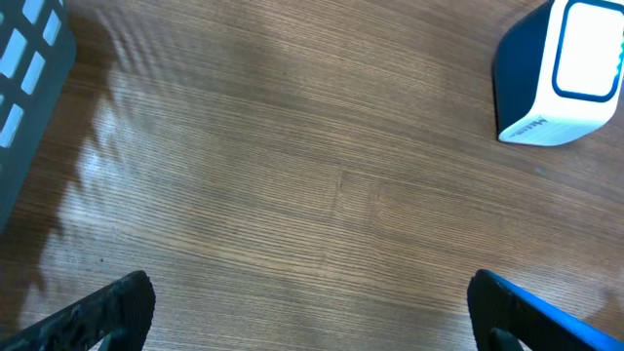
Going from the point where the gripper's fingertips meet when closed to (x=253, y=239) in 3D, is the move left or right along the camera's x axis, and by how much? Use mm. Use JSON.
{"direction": "left", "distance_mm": 48}

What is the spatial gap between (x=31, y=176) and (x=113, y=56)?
0.375 feet

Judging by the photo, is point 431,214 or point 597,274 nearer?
point 431,214

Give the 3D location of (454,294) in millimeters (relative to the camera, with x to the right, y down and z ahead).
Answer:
(128, 107, 286)

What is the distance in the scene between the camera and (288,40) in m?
0.301

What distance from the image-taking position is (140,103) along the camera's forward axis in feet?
0.857

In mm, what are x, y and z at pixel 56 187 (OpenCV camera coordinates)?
(-194, 8, 236)

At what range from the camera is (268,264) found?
10.13 inches

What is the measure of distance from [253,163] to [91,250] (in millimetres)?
137

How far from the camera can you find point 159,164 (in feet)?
0.836

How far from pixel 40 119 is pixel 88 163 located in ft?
0.138

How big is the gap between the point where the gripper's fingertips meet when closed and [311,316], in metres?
0.180

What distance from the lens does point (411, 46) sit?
1.083 ft

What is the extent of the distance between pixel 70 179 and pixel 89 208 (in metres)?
0.026

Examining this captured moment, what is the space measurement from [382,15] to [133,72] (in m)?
0.248

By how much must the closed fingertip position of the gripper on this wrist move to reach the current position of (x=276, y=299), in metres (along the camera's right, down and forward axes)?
(-0.029, 0.065, 0.158)

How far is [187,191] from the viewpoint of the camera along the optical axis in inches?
10.05

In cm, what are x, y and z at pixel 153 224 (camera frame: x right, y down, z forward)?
(-12.4, 3.7, 24.5)

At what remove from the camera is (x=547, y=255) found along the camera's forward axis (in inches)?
12.41

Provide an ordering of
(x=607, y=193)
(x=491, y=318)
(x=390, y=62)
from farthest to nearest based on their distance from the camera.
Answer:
(x=607, y=193)
(x=390, y=62)
(x=491, y=318)

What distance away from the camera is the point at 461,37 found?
34.7 cm

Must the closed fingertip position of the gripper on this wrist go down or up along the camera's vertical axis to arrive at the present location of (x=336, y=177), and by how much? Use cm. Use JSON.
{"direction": "up", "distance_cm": 3.3}

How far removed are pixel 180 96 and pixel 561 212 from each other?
39.3 cm

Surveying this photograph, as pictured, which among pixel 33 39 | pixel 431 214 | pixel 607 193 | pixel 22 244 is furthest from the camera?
pixel 607 193

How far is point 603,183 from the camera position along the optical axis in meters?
0.349

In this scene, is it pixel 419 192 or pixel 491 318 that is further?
pixel 419 192

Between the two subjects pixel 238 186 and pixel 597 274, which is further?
pixel 597 274
